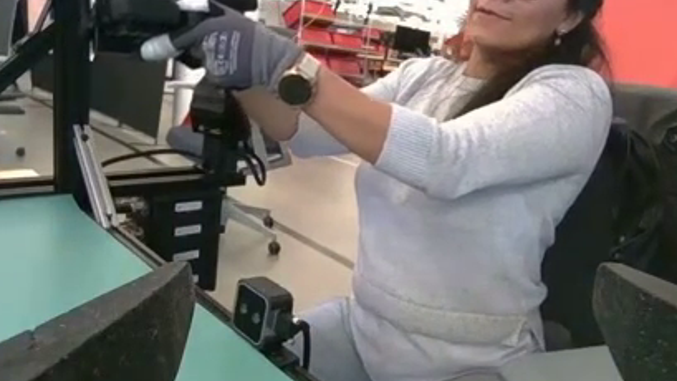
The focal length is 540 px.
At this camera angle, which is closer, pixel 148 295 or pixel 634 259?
pixel 148 295

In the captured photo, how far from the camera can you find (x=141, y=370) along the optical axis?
0.086 m

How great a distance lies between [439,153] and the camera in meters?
0.545

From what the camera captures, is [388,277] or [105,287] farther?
[388,277]

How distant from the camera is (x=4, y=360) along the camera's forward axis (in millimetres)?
66

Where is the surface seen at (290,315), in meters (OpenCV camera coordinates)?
(-0.038, 0.100, 0.428)

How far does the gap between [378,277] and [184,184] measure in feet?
1.198

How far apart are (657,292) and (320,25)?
3.824 meters

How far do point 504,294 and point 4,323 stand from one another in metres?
0.498

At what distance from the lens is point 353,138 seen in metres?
0.552

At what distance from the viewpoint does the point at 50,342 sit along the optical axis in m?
0.071

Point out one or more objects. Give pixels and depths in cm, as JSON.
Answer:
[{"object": "seated person", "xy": [479, 173], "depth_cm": 55.4}]

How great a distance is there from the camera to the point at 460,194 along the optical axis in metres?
0.568

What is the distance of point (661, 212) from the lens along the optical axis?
0.655m

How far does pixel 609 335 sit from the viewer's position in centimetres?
10.0

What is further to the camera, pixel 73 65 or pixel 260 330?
pixel 73 65

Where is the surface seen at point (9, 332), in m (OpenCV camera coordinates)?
(-0.257, 0.111, 0.421)

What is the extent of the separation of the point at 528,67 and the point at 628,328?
0.603 meters
